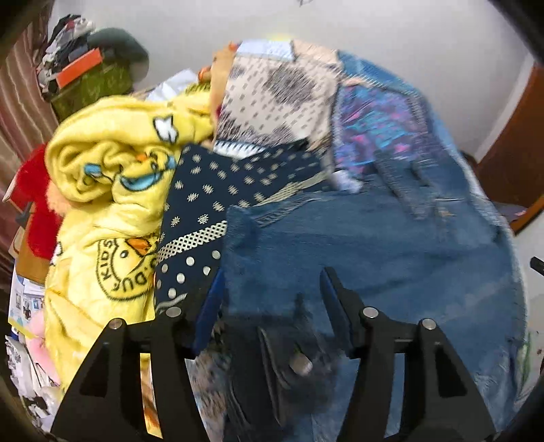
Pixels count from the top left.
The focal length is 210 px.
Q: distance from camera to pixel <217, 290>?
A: Maybe 3.7 inches.
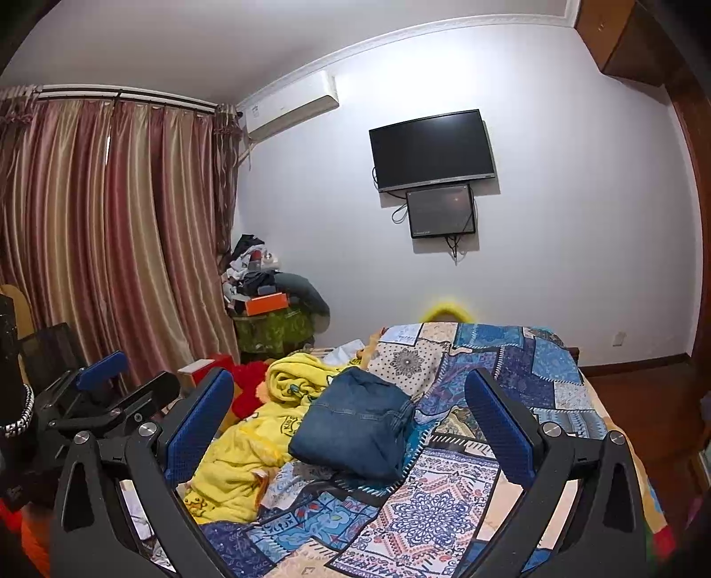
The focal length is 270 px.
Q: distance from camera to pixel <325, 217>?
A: Maybe 75.0 inches.
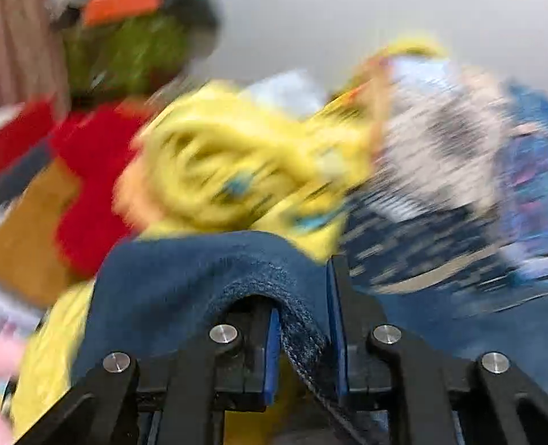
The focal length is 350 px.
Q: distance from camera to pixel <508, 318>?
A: Maybe 10.3 inches.
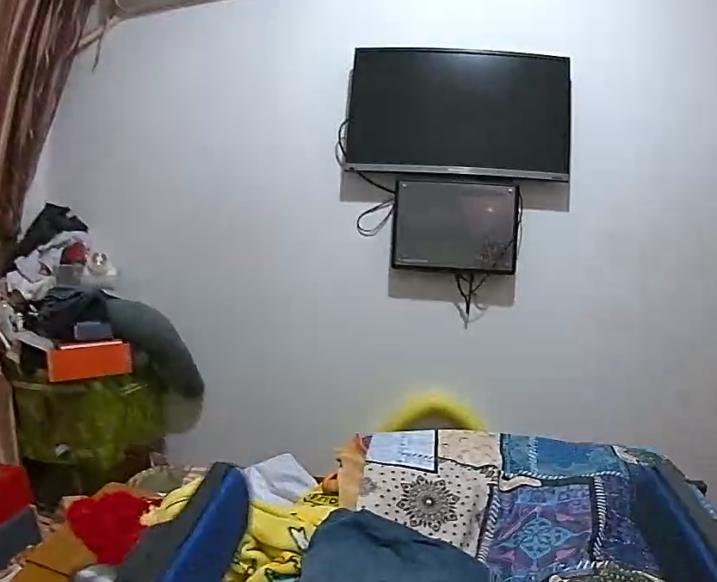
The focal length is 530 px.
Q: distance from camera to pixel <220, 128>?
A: Maybe 72.8 inches.
